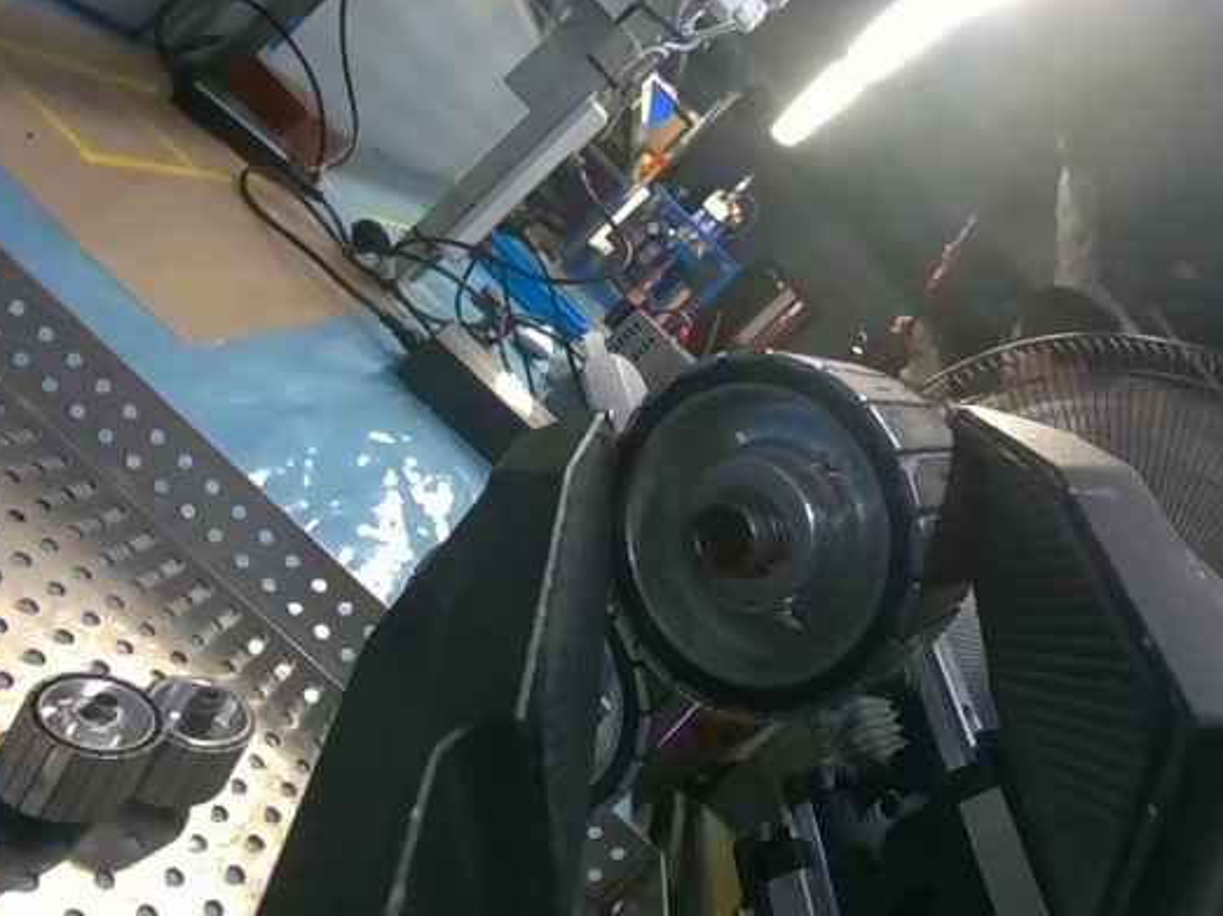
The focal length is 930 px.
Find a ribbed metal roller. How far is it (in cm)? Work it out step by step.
Pixel: (786, 476)
Opposite edges: (788, 357), (788, 713)
Size in the image = 713 − 357 = 356 px
Actual size ≈ 3.5 cm
Depth = focal length × actual size / size in the image = 930 × 3.5 / 356 = 9.1 cm
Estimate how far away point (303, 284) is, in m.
0.740
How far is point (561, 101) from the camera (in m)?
0.921
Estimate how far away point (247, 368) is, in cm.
53.1
